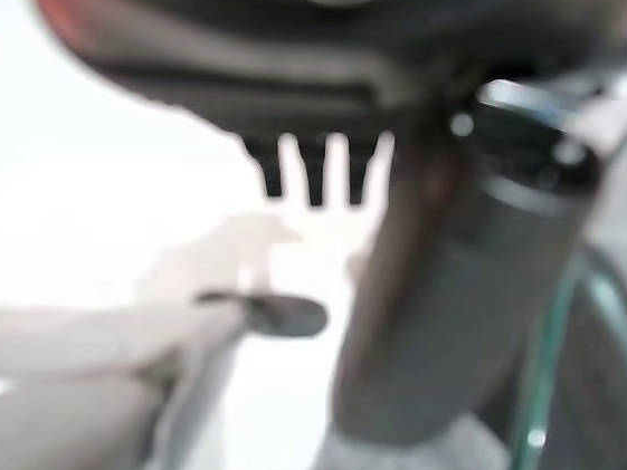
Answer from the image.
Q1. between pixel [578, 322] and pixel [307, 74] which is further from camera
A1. pixel [578, 322]

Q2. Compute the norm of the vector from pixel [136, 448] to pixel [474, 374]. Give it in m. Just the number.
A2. 0.139

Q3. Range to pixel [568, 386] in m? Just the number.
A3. 0.137

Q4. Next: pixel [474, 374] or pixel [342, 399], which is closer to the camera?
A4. pixel [474, 374]

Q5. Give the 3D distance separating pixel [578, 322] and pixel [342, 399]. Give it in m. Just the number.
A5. 0.116

